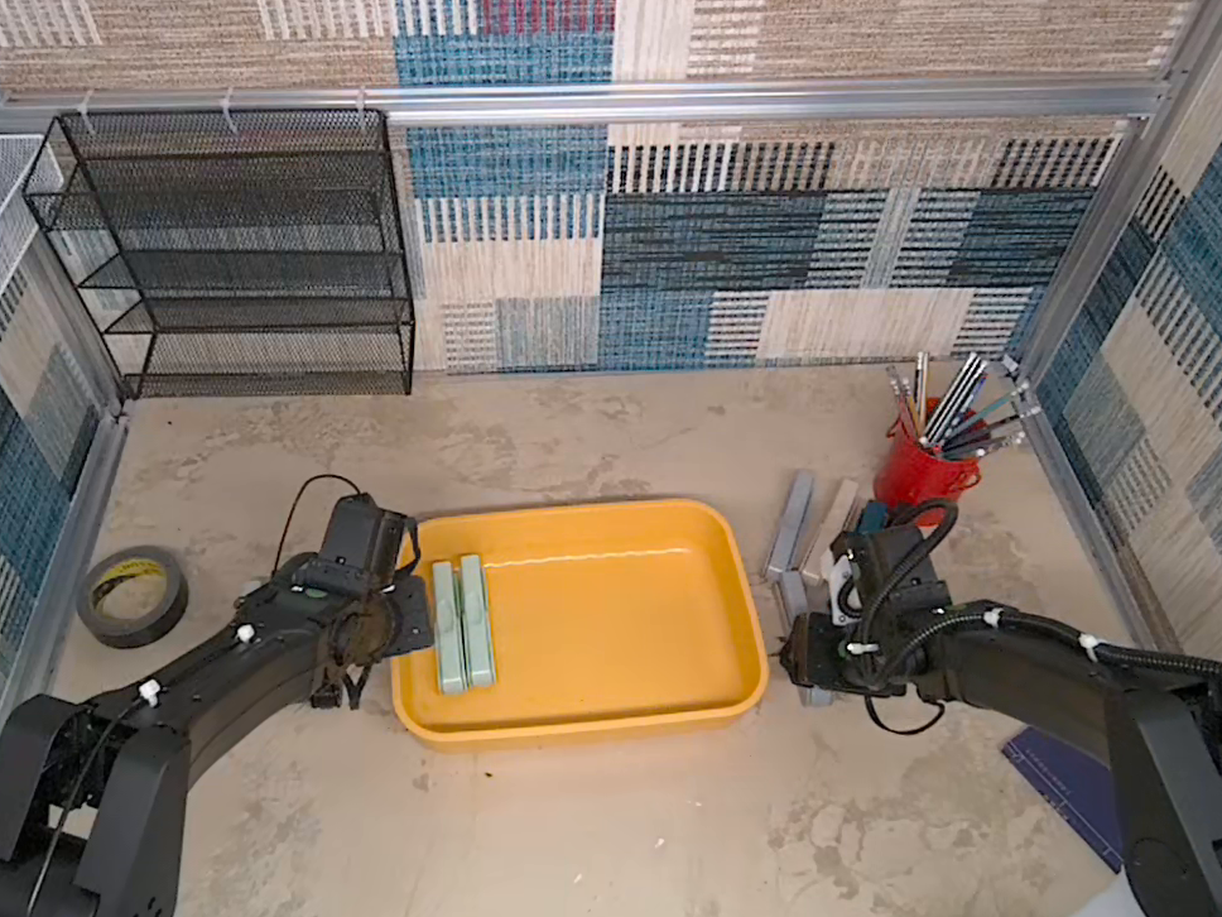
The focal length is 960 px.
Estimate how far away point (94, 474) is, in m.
1.20
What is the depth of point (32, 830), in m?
0.48
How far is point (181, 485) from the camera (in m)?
1.13
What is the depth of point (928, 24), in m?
0.92
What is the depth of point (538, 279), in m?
1.16
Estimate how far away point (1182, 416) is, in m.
0.98
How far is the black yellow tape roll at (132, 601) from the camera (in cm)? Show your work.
Edges: (77, 601), (186, 601)
True span ≈ 11.5 cm
Apparent span = 186 - 77 = 109 px
Distance = focal length * true span / apparent span = 960 * 11.5 / 109 = 101.3 cm
